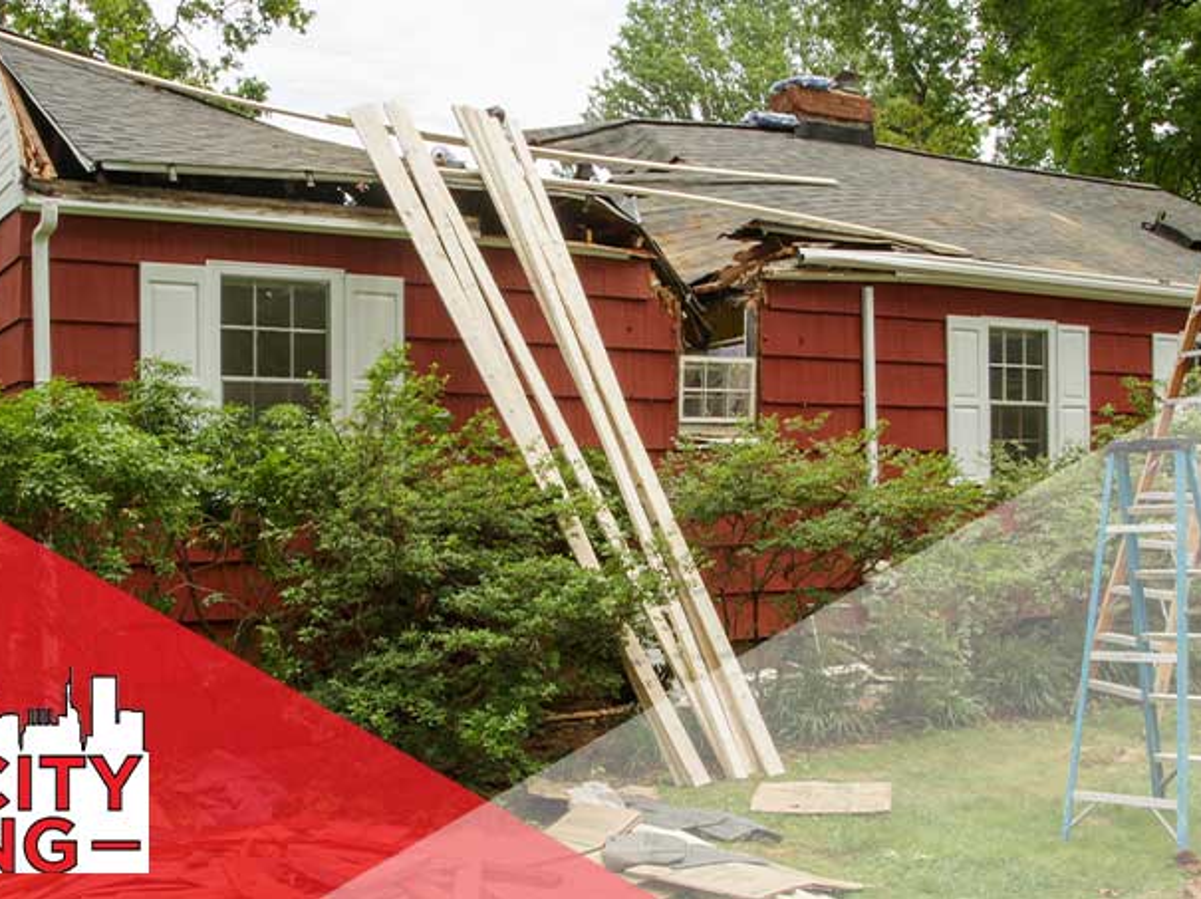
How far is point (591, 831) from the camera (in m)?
5.547
